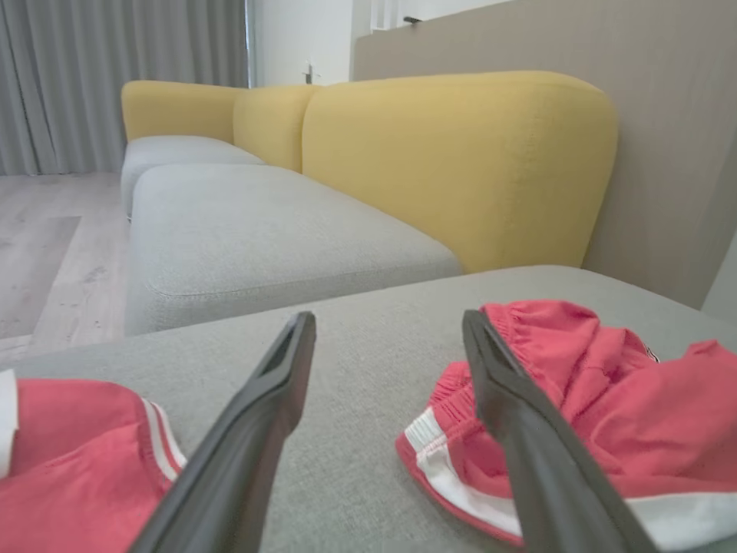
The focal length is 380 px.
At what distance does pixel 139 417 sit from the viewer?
19.4 centimetres

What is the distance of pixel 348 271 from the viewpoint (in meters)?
0.601

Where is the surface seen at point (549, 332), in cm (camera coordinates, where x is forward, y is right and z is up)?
(26.1, 13.0, -4.0)

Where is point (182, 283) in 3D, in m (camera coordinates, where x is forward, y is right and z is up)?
(0.514, -0.250, -0.009)

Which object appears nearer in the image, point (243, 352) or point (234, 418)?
point (234, 418)

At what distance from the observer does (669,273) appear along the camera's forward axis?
729 millimetres

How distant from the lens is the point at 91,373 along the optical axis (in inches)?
10.46

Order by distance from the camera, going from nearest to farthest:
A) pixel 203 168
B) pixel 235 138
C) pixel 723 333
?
pixel 723 333 < pixel 203 168 < pixel 235 138

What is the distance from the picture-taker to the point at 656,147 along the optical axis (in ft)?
2.378

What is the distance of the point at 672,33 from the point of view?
682 millimetres

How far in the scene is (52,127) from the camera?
2716mm

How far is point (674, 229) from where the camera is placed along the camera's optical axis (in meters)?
0.712

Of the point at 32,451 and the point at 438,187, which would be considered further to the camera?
the point at 438,187

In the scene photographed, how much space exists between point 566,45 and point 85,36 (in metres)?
3.201

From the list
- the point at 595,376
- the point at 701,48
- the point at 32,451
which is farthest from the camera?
the point at 701,48

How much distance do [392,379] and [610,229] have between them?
2.555 ft

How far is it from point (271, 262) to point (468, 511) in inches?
18.40

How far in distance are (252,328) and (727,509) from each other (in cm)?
35.3

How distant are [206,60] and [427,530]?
364.8cm

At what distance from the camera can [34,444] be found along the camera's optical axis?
16.7cm

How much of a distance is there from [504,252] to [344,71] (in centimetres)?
145.4

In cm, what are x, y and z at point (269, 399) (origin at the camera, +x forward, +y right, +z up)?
(7.6, -2.0, -2.5)

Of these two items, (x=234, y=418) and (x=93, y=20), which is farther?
(x=93, y=20)
